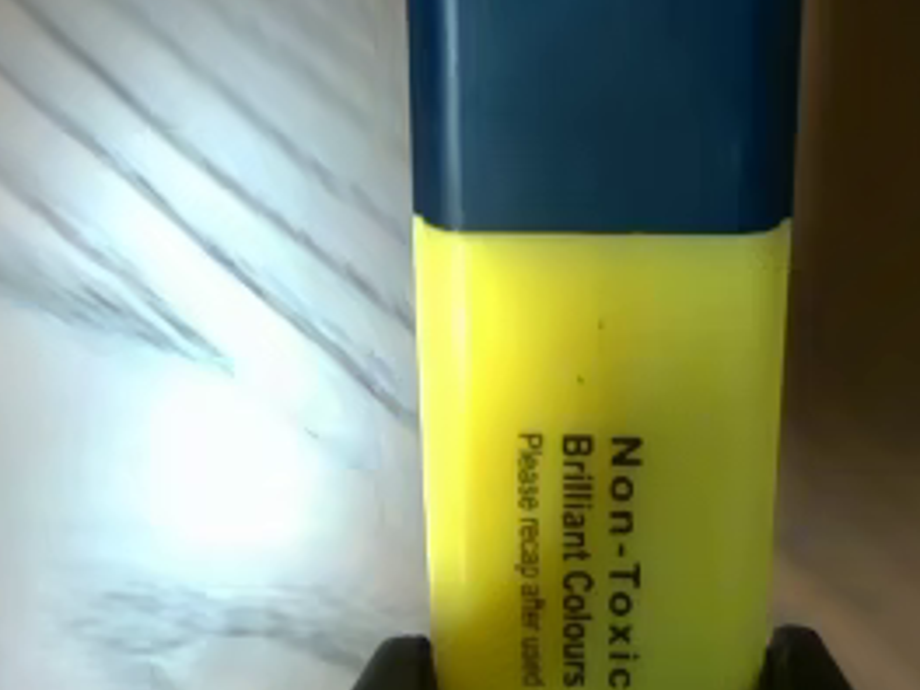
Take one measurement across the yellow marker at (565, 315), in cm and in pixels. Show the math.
Actual span ≈ 2.2 cm
Edge pixels: (421, 315), (781, 315)
Apparent span = 781 − 421 = 360 px
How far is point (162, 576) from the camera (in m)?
0.17
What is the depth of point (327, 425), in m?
0.16
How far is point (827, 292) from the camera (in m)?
0.15
